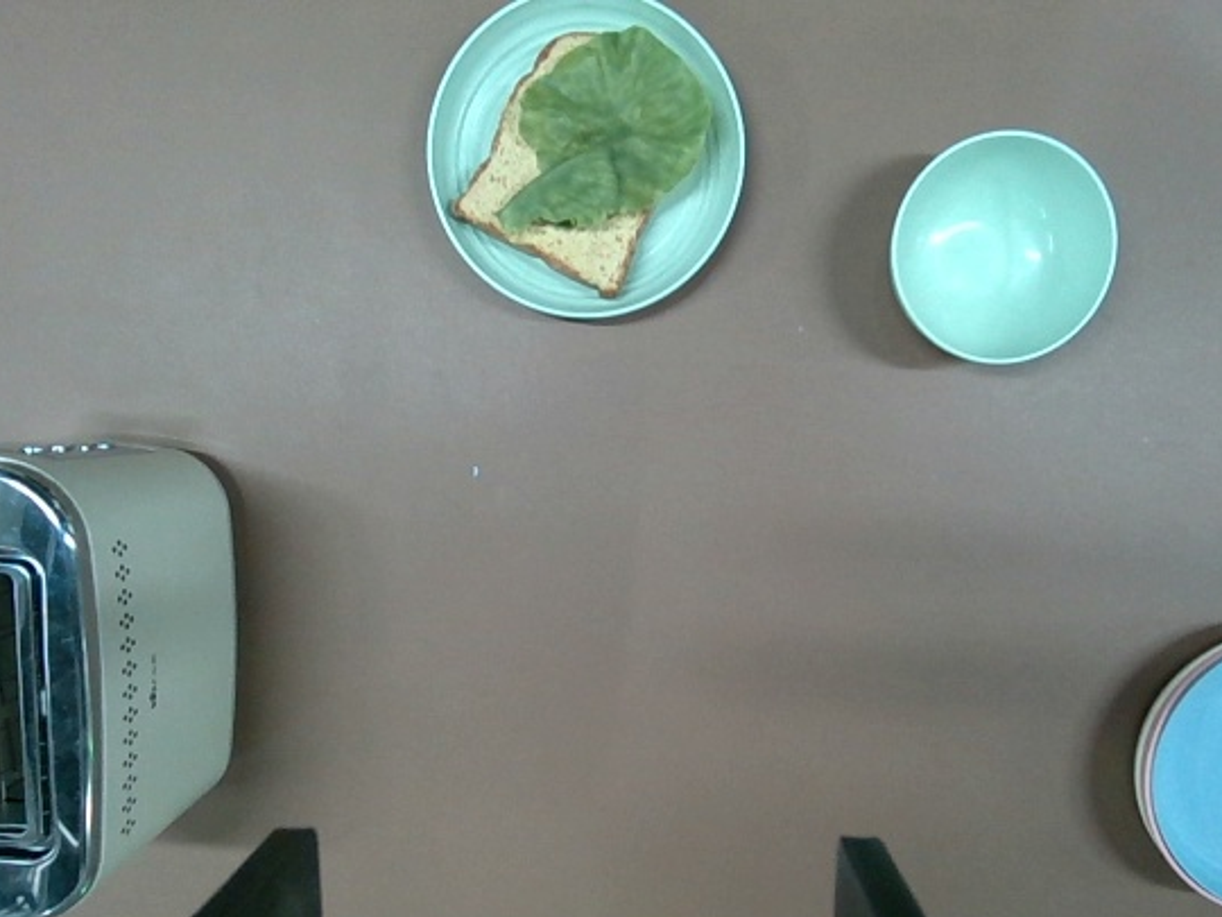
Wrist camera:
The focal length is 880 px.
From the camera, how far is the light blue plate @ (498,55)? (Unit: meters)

0.548 m.

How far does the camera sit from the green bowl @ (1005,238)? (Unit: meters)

I'd estimate 0.557 m.

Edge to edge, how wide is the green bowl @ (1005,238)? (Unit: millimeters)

I'd say 132 mm.

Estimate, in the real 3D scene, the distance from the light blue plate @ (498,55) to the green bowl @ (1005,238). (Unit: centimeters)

It comes to 34.2 cm.

